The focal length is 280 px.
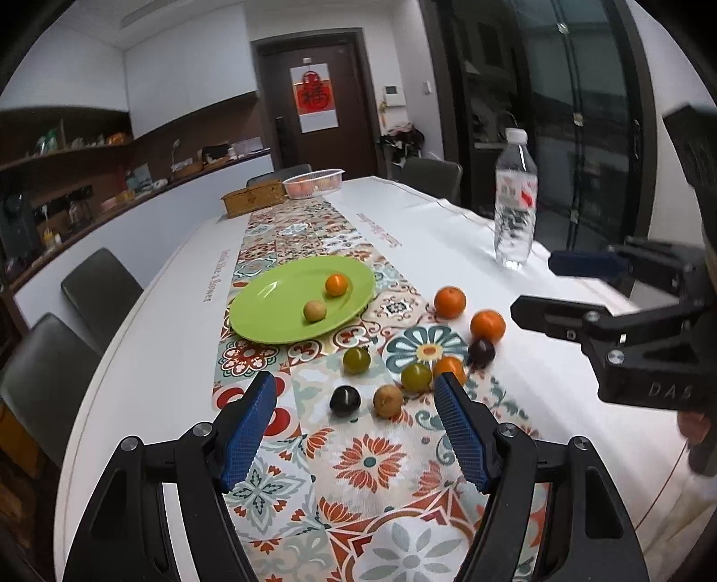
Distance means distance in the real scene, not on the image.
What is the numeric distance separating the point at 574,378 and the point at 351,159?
2.531 metres

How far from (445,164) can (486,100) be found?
90.20 inches

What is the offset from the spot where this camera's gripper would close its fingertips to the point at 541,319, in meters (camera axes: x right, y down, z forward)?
(0.088, -0.027, -0.021)

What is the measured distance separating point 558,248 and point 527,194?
1.224 meters

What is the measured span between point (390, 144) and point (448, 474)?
2.306m

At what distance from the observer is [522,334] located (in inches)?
10.93

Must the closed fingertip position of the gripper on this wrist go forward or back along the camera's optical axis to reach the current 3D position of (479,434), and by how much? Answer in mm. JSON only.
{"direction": "back", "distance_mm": 57}

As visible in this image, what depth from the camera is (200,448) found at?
0.214 ft

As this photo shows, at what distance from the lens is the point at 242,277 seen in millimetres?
514

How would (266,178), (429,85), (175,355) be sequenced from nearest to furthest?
1. (175,355)
2. (266,178)
3. (429,85)

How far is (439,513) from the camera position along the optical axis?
0.148m

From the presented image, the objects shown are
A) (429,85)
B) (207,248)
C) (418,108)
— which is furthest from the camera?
(418,108)

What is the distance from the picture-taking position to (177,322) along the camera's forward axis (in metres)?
0.417

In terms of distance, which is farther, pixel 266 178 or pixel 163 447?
pixel 266 178

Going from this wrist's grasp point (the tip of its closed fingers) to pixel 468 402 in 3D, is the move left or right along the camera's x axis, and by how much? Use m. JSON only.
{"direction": "right", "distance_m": 0.042}

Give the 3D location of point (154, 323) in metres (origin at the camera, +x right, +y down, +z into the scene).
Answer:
(-0.387, 0.037, 0.429)

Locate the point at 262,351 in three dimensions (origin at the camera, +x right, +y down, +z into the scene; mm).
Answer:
(-115, 59, 324)

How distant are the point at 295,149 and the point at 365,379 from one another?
2.402m

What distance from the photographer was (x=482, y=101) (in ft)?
6.493

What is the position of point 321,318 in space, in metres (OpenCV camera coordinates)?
(-0.043, 0.018, 0.347)

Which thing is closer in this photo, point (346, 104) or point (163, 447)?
point (163, 447)

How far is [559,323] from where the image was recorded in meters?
0.095

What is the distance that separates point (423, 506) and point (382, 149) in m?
2.529

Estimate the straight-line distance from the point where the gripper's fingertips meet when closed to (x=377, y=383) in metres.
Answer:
0.138

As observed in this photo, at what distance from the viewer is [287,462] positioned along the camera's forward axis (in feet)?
0.659

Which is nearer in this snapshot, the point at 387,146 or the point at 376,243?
the point at 376,243

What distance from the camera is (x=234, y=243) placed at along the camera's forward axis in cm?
71.5
